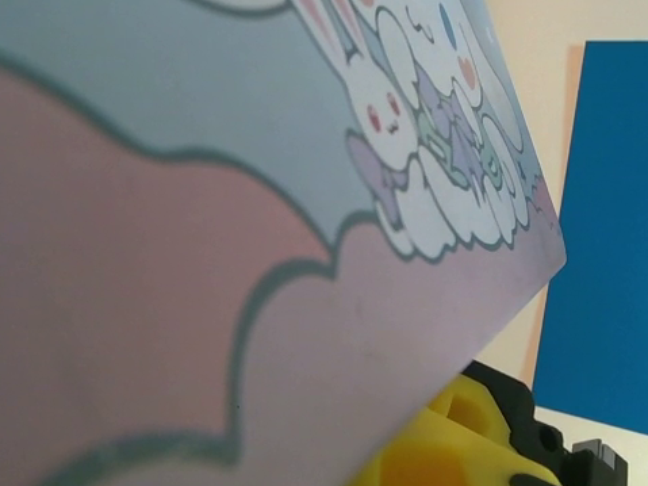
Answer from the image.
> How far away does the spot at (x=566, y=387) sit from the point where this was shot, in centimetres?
Its depth is about 62.6 cm.
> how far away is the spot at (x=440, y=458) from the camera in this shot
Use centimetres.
It's about 6.9 cm away.
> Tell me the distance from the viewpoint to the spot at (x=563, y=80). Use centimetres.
Somewhere near 59.1 cm.
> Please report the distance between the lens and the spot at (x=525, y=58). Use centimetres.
The spot at (x=525, y=58) sits about 60.2 cm away.
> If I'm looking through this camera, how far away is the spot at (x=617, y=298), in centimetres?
Looks like 59.4 cm.
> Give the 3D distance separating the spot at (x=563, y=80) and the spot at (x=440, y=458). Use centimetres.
About 61.7 cm, straight-line.
